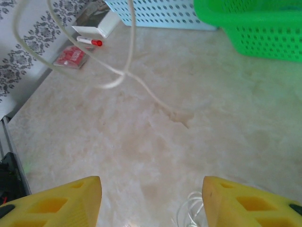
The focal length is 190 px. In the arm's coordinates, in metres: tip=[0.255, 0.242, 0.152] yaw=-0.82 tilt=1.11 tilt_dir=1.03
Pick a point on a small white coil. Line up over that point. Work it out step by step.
Small white coil: at (191, 212)
Spot straight below the gripper: (216, 213)
Gap right in the picture: about -0.028 m
Gap up in the picture: about 0.002 m
Picture right, in the arm's axes = (cos(yaw), sin(yaw)) = (cos(-0.82), sin(-0.82)) = (0.682, -0.731)
Picture up, in the arm's axes = (-sin(yaw), cos(yaw)) = (0.731, 0.682)
Move = gap right * picture right + gap up * picture up = -0.028 * (0.682, -0.731) + 0.002 * (0.731, 0.682) = (-0.018, 0.022) m
New position = tip + move = (0.255, 0.242) + (-0.018, 0.022) = (0.237, 0.264) m
Length of the move = sqrt((-0.018)^2 + 0.022^2) = 0.028 m
Lined up to begin with (within 0.02 m)? 0.028 >= 0.02, so no
